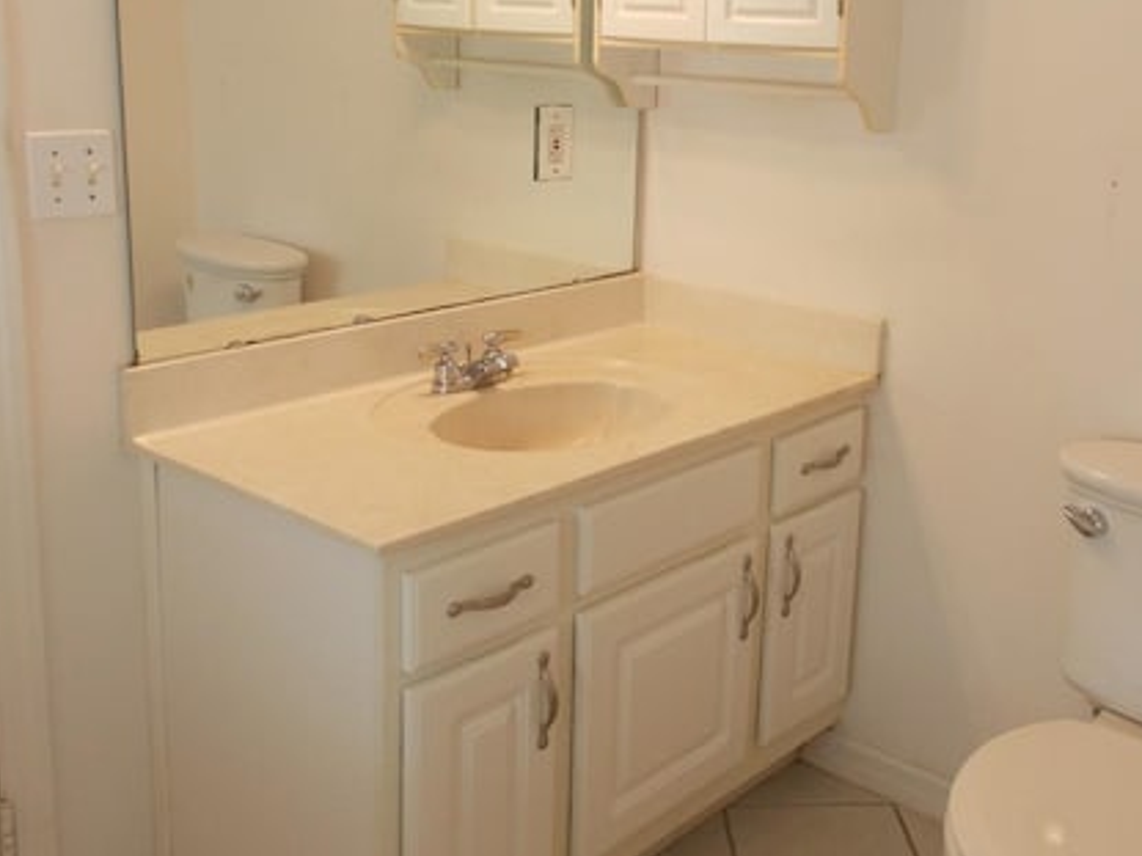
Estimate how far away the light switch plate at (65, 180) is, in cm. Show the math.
Opposite edges: (26, 174), (116, 174)
True size ≈ 12.2 cm
Size in the image = 116 - 26 = 90 px
Focal length ≈ 1310 px
Distance from the camera = focal length * true size / size in the image = 1310 * 12.2 / 90 = 177.6 cm
